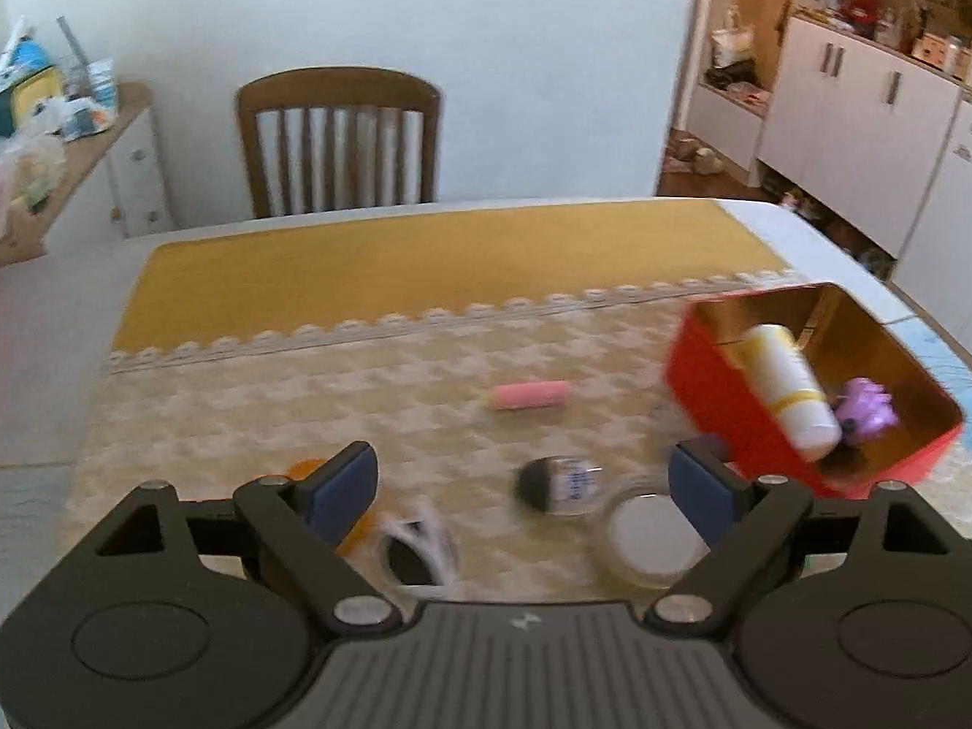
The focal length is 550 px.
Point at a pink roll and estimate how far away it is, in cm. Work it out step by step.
Location: (539, 394)
Edges: (488, 398), (568, 391)
Size in pixels = sqrt((568 - 488)^2 + (398 - 391)^2) = 80 px
Real size: about 5.6 cm
Distance = focal length * real size / size in pixels = 550 * 5.6 / 80 = 38.5 cm
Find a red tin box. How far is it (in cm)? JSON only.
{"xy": [843, 341], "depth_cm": 43.9}
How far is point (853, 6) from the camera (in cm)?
200.4
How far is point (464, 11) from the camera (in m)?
1.06
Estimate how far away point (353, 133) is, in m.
1.09
